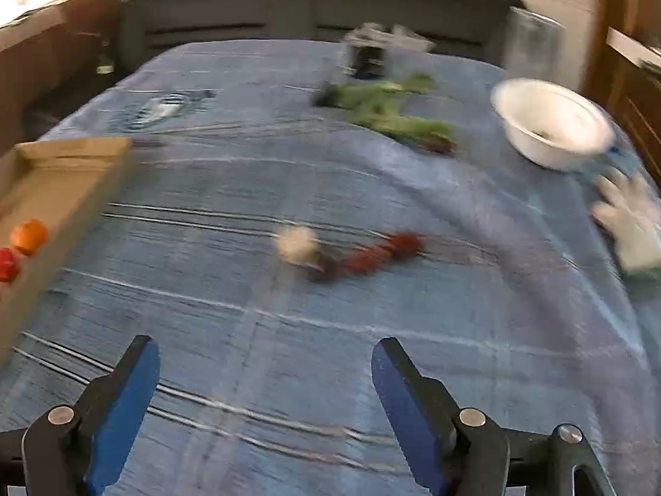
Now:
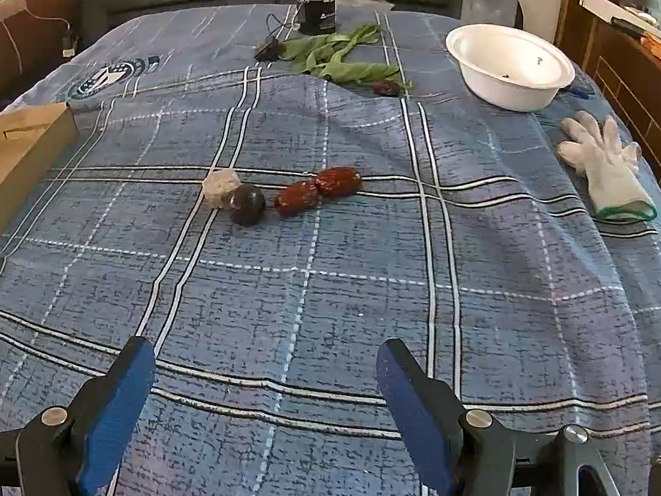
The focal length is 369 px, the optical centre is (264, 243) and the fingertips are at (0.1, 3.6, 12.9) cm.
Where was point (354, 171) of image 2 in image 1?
[415, 233]
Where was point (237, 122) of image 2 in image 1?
[304, 175]
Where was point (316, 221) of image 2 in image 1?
[382, 282]
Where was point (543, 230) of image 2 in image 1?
[576, 291]
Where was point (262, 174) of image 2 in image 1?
[331, 232]
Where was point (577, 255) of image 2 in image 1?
[604, 314]
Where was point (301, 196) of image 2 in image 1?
[369, 257]
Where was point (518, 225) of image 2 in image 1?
[555, 287]
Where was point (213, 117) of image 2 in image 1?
[280, 167]
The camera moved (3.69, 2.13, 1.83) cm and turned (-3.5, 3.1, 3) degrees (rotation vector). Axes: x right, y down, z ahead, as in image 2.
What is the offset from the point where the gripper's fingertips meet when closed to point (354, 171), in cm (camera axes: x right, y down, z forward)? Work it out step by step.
In image 1: (415, 233)
Lens distortion: too large to triangulate
Depth by eye ≈ 23.5 cm
Right of the camera ≈ 5.9 cm
Down from the camera ≈ -4.8 cm
From the fingertips = (right, down, depth) - fingertips = (5.9, -4.8, 23.5) - (0.1, 3.6, 12.9) = (5.8, -8.4, 10.6) cm
If I closed now, would that point be between the fingertips? no
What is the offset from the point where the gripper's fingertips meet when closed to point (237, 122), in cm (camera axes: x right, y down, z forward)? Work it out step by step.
In image 1: (304, 175)
Lens distortion: small
Without the rotation = (304, 175) rotated by (3.5, -3.1, -3) degrees = (280, 150)
Disparity in x = 280 - 237 = 43 px
Pixels from centre = 280 - 264 = 16 px
Depth = (focal length · move right - pixels from centre · move ahead) / disparity = (369 · 3.69 - 16 · 1.83) / 43 = (1361.61 - 29.28) / 43 = 1332.33 / 43 = 31.0 cm
Right of the camera ≈ -2.4 cm
Down from the camera ≈ -10.6 cm
From the fingertips = (right, down, depth) - fingertips = (-2.4, -10.6, 31.0) - (0.1, 3.6, 12.9) = (-2.5, -14.2, 18.1) cm
If I closed now, would that point be between the fingertips? no
